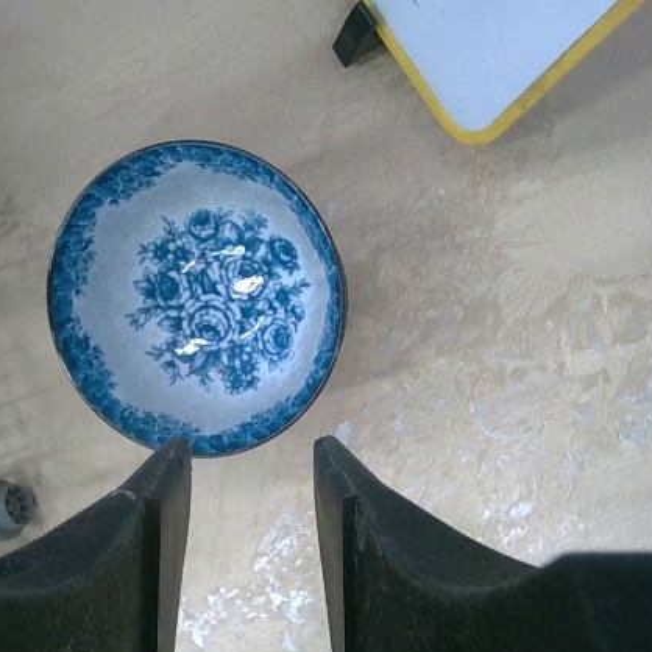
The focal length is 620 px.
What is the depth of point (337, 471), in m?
0.12
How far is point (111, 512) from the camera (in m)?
0.10
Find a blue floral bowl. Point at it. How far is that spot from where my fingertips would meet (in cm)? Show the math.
Where the fingertips would meet: at (250, 447), depth ≈ 15.0 cm
Blue floral bowl: at (198, 279), depth ≈ 27.4 cm
Ahead = object depth - fingertip depth = 27.4 - 15.0 = 12.4 cm
Right of the fingertips ≈ -2.4 cm
Down from the fingertips ≈ -6.2 cm
Straight-line distance = sqrt(ahead^2 + right^2 + down^2) = sqrt(12.4^2 + (-2.4)^2 + (-6.2)^2) = 14.1 cm
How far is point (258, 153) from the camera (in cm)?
32.2
